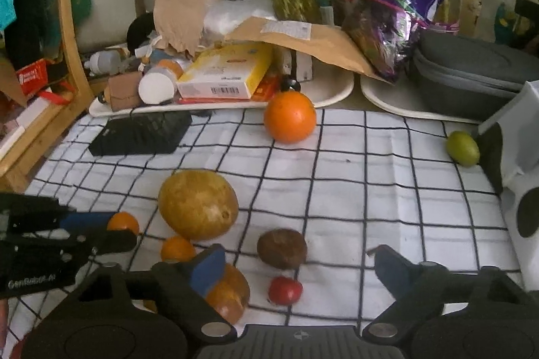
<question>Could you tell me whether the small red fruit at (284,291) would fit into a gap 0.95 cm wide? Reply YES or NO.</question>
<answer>NO</answer>
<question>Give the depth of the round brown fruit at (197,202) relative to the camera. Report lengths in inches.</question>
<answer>7.4 in</answer>
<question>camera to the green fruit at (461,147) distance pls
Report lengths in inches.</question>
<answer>9.4 in</answer>
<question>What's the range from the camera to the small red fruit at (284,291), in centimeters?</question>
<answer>16.8 cm</answer>
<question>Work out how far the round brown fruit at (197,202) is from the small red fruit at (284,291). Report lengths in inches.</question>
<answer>3.3 in</answer>
